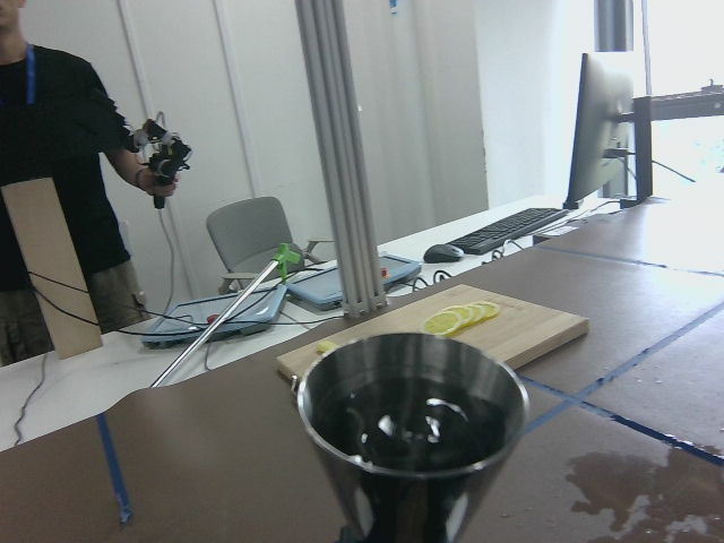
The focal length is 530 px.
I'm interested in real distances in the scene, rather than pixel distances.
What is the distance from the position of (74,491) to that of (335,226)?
449 mm

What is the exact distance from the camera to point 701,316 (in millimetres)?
641

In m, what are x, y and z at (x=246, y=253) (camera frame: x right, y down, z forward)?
(-0.525, -0.092, 2.367)

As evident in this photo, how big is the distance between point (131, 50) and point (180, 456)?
2330mm

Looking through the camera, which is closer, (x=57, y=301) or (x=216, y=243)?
(x=57, y=301)

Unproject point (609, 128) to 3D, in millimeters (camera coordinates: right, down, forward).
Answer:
(630, -374, 1345)

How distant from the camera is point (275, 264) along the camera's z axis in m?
1.331

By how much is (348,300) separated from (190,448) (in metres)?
0.326

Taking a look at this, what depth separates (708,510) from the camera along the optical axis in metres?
0.369

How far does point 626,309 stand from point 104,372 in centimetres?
96.6

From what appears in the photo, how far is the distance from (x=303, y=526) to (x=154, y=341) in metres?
0.824

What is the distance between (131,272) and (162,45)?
52.83 inches

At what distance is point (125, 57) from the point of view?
2355 mm

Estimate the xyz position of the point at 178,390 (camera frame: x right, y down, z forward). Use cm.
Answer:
(-24.4, 15.4, 69.5)

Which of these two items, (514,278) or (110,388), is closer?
(514,278)

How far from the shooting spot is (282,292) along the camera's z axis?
1278 mm

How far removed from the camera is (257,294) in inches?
49.86

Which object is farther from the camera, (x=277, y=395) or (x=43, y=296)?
(x=43, y=296)

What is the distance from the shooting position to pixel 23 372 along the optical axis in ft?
3.749

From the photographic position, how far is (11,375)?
114.7cm

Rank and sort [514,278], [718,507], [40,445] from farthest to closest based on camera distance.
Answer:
[514,278], [40,445], [718,507]

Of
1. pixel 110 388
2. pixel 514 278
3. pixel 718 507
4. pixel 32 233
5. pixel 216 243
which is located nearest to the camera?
pixel 718 507

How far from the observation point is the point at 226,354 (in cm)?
105.4
